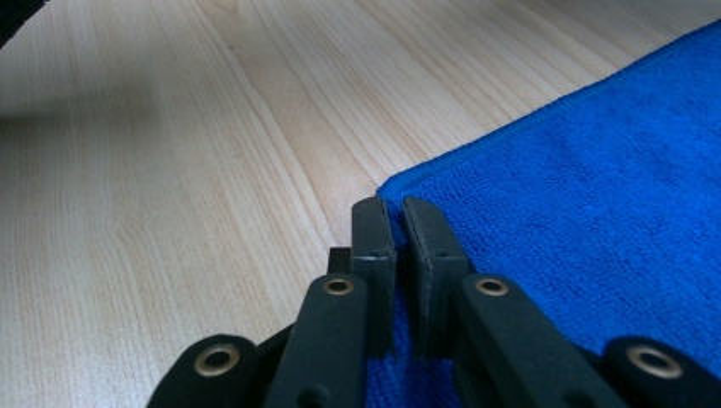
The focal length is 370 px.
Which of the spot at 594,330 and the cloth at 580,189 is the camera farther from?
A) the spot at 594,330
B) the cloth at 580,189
B)
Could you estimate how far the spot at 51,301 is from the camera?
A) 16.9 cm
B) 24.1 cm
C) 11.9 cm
C)
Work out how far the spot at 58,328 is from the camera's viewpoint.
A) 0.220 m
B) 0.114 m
B)
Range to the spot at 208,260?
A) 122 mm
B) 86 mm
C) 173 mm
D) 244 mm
A)
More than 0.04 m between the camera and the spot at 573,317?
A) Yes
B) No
A)
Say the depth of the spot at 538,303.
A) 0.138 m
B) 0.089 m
B)
